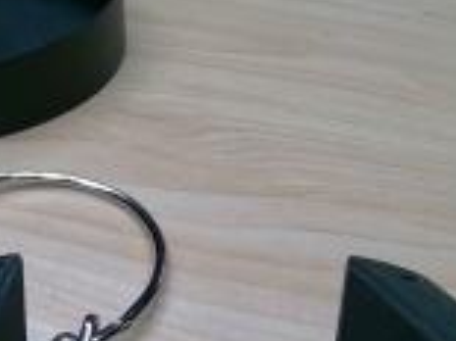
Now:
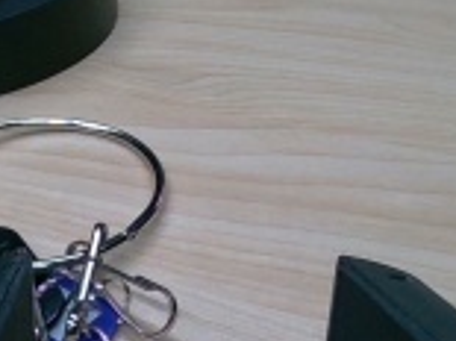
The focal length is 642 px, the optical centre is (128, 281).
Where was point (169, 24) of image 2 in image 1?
[179, 66]
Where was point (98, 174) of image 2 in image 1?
[94, 242]
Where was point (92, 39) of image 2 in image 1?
[96, 80]
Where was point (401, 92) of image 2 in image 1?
[426, 162]
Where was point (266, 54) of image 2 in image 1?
[282, 108]
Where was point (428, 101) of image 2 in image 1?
[455, 175]
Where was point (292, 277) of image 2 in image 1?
out of view
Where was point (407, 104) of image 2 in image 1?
[433, 177]
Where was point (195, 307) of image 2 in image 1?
out of view
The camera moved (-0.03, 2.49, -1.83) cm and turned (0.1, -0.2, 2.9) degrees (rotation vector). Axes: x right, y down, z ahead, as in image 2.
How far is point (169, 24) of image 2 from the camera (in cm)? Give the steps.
In image 1: (179, 66)
Lens distortion: small
Corrected for the turn = (179, 66) rotated by (-0.1, 0.2, -2.9) degrees = (170, 65)
Disparity in y = 65 − 24 = 41 px
Pixels from centre = 65 − 281 = -216 px
Depth = (focal length × move down − pixels from centre × move ahead) / disparity = (642 × 2.49 − (-216) × (-1.83)) / 41 = (1598.58 − 395.28) / 41 = 1203.3 / 41 = 29.3 cm
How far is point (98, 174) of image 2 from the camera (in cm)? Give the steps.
In image 1: (94, 242)
Lens distortion: small
Corrected for the turn = (94, 242) rotated by (-0.1, 0.2, -2.9) degrees = (94, 245)
Disparity in y = 245 − 174 = 71 px
Pixels from centre = 245 − 281 = -36 px
Depth = (focal length × move down − pixels from centre × move ahead) / disparity = (642 × 2.49 − (-36) × (-1.83)) / 71 = (1598.58 − 65.88) / 71 = 1532.7 / 71 = 21.6 cm
